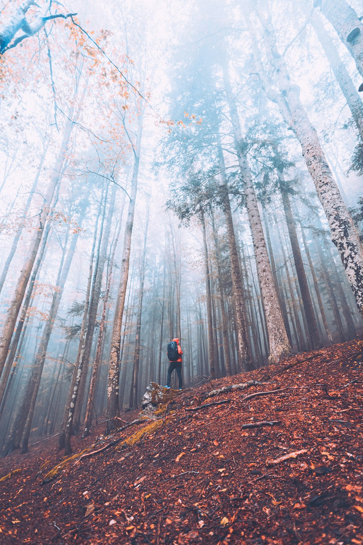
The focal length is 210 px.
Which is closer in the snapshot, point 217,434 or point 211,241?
point 217,434

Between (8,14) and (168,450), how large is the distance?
876cm

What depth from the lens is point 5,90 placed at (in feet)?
16.6

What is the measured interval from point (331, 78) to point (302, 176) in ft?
23.4

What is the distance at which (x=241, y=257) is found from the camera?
1560 cm

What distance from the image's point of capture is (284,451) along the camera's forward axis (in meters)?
2.43

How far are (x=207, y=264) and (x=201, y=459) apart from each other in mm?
11876

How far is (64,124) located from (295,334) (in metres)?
21.2

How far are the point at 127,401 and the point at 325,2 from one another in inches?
1203

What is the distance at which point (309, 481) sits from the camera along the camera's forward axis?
195 centimetres

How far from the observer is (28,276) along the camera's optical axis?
7662 millimetres

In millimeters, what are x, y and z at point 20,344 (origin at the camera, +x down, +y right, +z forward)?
(5123, -11506, 15130)

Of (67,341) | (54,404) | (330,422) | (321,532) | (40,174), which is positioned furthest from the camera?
(54,404)

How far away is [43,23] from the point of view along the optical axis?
13.6 feet

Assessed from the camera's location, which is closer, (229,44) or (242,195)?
(242,195)

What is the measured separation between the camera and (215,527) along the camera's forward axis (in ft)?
6.04

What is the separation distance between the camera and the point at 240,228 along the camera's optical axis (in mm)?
19132

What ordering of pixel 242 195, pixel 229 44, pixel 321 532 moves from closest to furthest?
1. pixel 321 532
2. pixel 242 195
3. pixel 229 44

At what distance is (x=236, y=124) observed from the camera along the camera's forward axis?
10.2 m

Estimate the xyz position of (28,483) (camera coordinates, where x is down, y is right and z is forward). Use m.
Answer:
(5.25, -3.81, 5.28)

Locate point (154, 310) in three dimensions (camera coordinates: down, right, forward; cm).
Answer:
(431, -307, 2382)

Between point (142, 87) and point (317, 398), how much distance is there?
16168 millimetres
